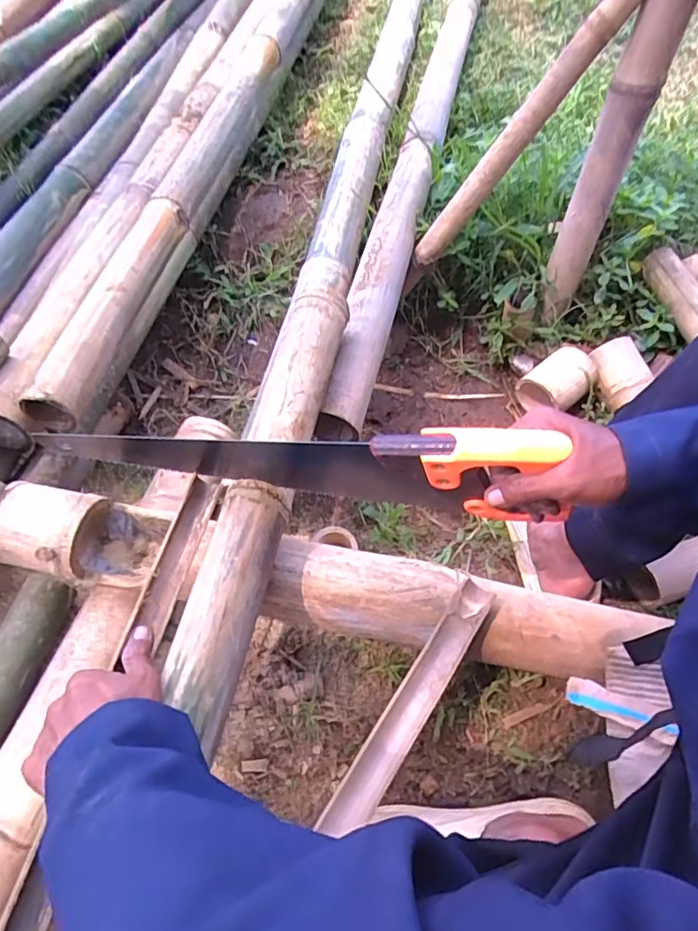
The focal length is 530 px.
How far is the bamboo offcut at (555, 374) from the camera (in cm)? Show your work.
Opposite edges: (524, 409), (589, 356)
Real size ≈ 13.0 cm
Size in pixels = √((589 − 524)² + (409 − 356)²) = 84 px
Distance from the camera = focal length × real size ÷ size in pixels = 530 × 13.0 ÷ 84 = 82.0 cm
